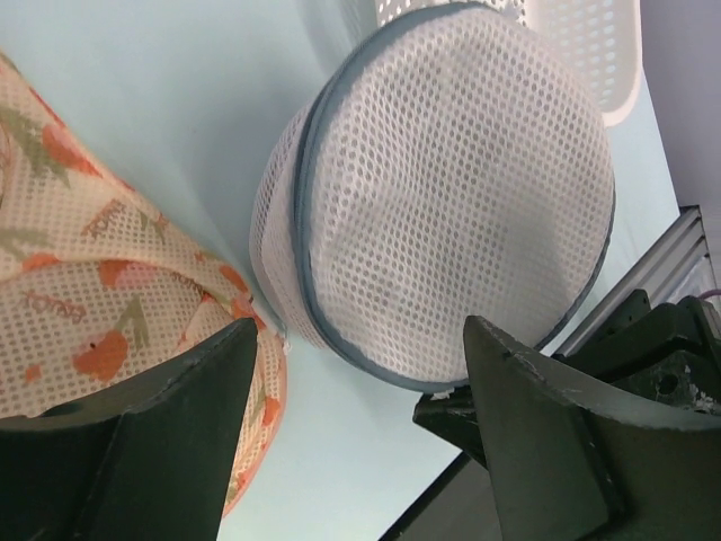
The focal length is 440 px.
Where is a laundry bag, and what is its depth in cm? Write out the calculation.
Location: (436, 192)
Edge pixels: (336, 351), (552, 48)
Apparent size = √((552 - 336)² + (351 - 48)²) = 372 px
Actual size ≈ 15.5 cm
Depth = focal length × actual size / apparent size = 440 × 15.5 / 372 = 18.3 cm
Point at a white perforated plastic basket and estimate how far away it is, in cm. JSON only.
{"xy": [594, 34], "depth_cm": 38.7}
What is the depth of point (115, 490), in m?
0.066
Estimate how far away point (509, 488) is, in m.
0.106
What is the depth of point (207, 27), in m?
0.254
